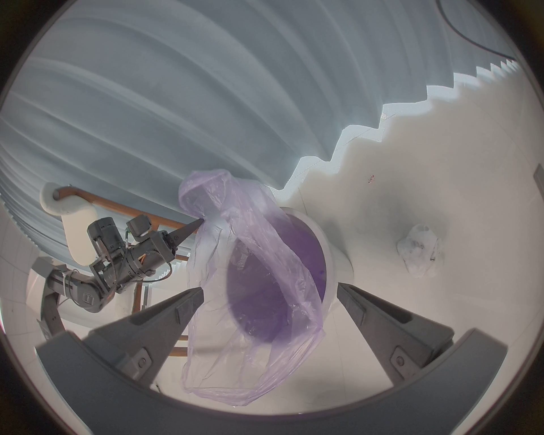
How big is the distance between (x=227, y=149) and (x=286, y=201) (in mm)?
305

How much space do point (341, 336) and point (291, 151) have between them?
60.2cm

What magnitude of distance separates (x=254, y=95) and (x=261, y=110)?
0.181 ft

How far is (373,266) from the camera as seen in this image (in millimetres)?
310

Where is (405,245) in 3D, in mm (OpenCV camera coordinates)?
(301, 62, 254)

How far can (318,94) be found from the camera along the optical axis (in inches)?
13.82

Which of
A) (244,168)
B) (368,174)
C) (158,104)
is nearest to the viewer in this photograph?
(158,104)

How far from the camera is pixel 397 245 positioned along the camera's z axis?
11.07 inches

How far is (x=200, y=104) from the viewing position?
0.993ft

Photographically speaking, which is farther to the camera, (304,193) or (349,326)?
(304,193)

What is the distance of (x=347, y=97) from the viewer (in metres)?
0.345

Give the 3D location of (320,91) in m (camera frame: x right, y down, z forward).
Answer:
(0.150, -0.381, 0.351)

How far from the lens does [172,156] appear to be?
40.6 centimetres

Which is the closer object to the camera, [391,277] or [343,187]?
[391,277]

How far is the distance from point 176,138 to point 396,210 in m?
0.677

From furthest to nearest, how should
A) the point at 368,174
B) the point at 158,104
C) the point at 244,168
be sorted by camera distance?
1. the point at 244,168
2. the point at 368,174
3. the point at 158,104

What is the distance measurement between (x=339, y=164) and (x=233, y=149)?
0.361 m

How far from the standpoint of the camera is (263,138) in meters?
0.444

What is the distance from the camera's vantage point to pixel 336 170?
1.581ft

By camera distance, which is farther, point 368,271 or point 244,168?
point 244,168

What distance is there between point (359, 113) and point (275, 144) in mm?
308

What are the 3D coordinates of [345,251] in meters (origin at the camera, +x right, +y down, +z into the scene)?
(0.206, 0.094, 0.377)

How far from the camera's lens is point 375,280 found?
0.291m
